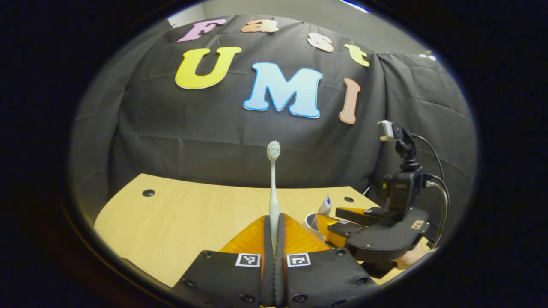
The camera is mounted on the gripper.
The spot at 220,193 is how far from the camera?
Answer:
approximately 21.3 inches
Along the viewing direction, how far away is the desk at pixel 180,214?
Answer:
approximately 13.5 inches
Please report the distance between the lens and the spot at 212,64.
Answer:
approximately 20.8 inches
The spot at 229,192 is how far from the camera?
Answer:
approximately 22.2 inches
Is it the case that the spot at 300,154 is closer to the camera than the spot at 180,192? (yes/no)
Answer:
no
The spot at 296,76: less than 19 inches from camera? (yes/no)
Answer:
no
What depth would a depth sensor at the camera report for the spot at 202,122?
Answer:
approximately 24.1 inches
